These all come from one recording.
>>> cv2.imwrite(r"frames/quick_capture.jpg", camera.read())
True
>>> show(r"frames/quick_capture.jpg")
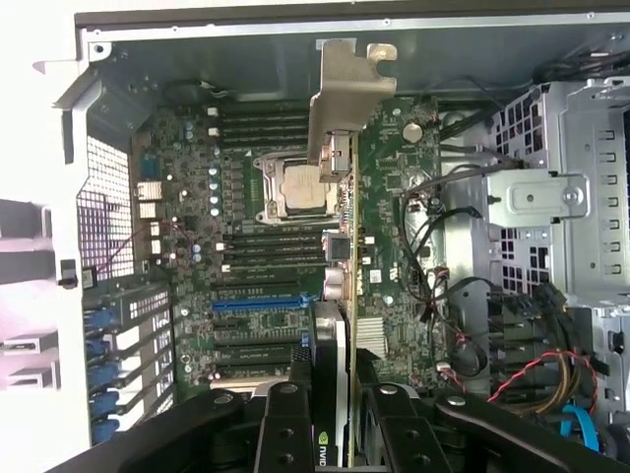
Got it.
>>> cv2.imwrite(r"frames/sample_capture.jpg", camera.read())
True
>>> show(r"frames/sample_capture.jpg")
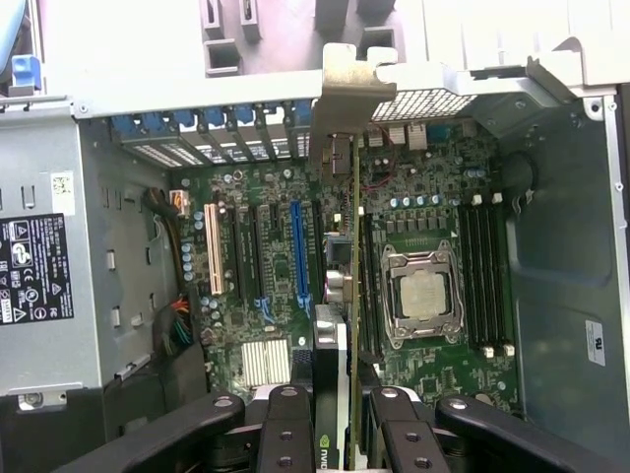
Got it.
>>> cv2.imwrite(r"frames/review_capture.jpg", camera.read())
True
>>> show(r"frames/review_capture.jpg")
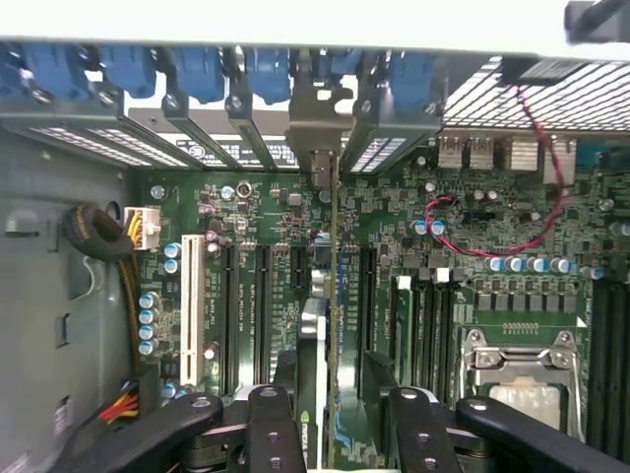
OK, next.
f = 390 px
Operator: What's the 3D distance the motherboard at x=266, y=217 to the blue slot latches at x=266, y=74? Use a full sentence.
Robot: The 3D distance between the motherboard at x=266, y=217 and the blue slot latches at x=266, y=74 comes to 12.9 cm.
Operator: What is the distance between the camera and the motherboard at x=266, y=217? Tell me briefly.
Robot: The depth of the motherboard at x=266, y=217 is 23.2 cm.
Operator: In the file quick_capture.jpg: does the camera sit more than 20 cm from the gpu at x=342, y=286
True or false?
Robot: False
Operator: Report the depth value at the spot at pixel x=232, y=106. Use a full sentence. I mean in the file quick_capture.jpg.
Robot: The camera depth at the spot at pixel x=232, y=106 is 39.5 cm.
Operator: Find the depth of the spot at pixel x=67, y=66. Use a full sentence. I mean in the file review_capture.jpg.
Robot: As far as I can tell, the spot at pixel x=67, y=66 is 10.8 cm from the camera.
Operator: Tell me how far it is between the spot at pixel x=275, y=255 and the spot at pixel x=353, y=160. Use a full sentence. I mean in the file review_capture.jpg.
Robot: Going straight from the spot at pixel x=275, y=255 to the spot at pixel x=353, y=160 covers 7.9 cm.
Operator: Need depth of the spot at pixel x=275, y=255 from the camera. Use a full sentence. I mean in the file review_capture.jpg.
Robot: Along the camera's viewing axis, the spot at pixel x=275, y=255 is 23.2 cm out.
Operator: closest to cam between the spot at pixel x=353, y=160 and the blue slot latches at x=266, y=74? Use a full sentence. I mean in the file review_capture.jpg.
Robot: Between the spot at pixel x=353, y=160 and the blue slot latches at x=266, y=74, the lens is nearest to the blue slot latches at x=266, y=74.
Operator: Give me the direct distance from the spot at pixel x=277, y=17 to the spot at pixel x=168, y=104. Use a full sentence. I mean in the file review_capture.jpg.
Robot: The spot at pixel x=168, y=104 lies at a distance from the spot at pixel x=277, y=17 of about 5.7 cm.
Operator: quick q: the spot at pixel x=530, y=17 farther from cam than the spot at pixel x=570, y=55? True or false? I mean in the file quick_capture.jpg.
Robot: False
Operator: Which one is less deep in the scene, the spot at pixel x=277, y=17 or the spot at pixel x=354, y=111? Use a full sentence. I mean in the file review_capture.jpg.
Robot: The nearer to the camera, of the spot at pixel x=277, y=17 and the spot at pixel x=354, y=111, is the spot at pixel x=277, y=17.
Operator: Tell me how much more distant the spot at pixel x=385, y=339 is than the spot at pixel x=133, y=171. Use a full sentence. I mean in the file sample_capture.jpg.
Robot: The depth gap between the spot at pixel x=133, y=171 and the farther spot at pixel x=385, y=339 is 7.7 cm.
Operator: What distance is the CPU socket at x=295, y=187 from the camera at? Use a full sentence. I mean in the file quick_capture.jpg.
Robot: The CPU socket at x=295, y=187 appears at a camera distance of 39.2 cm.
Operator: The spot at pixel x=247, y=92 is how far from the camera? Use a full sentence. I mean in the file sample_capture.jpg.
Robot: The spot at pixel x=247, y=92 lies at roughly 23.1 cm from the camera.
